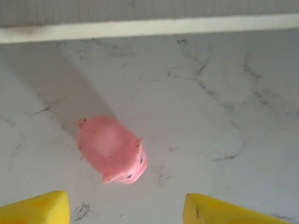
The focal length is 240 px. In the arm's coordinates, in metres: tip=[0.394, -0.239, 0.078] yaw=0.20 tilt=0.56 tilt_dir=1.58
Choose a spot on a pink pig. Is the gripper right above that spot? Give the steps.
Pink pig: at (111, 149)
Spot straight below the gripper: (119, 183)
Offset right in the picture ≈ -0.005 m
Offset up in the picture ≈ 0.020 m
Picture right, in the arm's axes = (cos(yaw), sin(yaw)) = (cos(0.20), sin(0.20)) = (0.980, 0.199)
Picture up, in the arm's axes = (-sin(yaw), cos(yaw)) = (-0.199, 0.980)
Move = offset right × picture right + offset up × picture up = -0.005 × (0.980, 0.199) + 0.020 × (-0.199, 0.980) = (-0.009, 0.019) m
Goal = tip + move = (0.394, -0.239) + (-0.009, 0.019) = (0.385, -0.220) m
Length of the move = √((-0.009)² + 0.019²) = 0.021 m
Lined up (within 0.02 m)? 0.021 ≥ 0.02, so no
